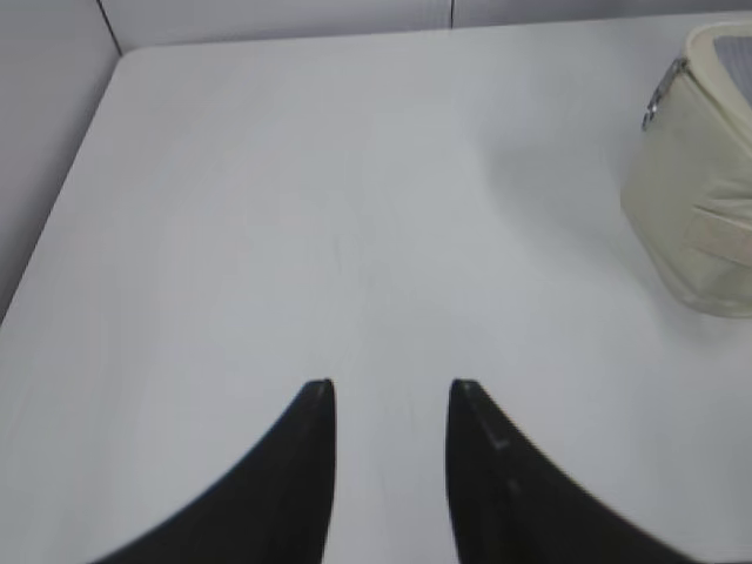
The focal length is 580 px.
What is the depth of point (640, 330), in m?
0.39
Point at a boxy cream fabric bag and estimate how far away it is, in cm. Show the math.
Location: (687, 190)
Endpoints: (686, 39), (686, 303)
Size in the image = 303 - 39 = 264 px
Actual size ≈ 17.2 cm
Distance = focal length × actual size / size in the image = 580 × 17.2 / 264 = 37.8 cm
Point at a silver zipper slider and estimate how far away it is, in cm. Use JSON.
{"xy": [679, 64], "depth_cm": 36.2}
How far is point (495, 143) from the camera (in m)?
0.52
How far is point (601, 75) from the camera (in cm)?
58.1
